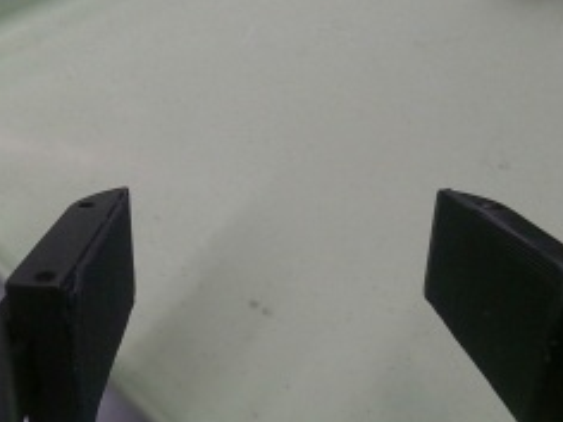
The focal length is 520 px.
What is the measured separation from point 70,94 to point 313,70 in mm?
99

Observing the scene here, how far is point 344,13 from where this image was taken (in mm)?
248

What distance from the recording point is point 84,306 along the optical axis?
7.1cm

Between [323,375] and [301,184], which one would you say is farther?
[301,184]

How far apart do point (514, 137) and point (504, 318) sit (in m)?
0.169

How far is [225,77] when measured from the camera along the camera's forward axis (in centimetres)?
19.9

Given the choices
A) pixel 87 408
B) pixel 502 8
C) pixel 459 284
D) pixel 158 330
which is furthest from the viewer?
pixel 502 8

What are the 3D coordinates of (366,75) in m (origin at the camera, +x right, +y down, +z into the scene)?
(0.035, -0.058, 0.227)

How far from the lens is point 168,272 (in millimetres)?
147

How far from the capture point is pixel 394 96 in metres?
0.225

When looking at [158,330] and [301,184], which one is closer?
[158,330]

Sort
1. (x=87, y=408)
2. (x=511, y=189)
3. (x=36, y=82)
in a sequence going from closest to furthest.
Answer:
1. (x=87, y=408)
2. (x=36, y=82)
3. (x=511, y=189)

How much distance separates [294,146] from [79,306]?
13.1 cm

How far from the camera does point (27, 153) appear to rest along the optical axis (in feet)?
0.503

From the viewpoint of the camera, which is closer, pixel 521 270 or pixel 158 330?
pixel 521 270

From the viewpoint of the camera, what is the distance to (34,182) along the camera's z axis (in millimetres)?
149

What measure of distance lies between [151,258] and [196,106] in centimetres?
6.5

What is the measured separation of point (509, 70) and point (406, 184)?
4.25 inches

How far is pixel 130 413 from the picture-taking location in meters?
0.125

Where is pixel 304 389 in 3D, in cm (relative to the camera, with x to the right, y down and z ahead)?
(0.6, 4.9, 14.1)

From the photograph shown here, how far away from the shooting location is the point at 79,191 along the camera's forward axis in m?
0.152

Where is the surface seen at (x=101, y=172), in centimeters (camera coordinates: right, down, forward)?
(-5.7, -1.2, 15.8)

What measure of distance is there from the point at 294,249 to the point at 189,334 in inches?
1.77
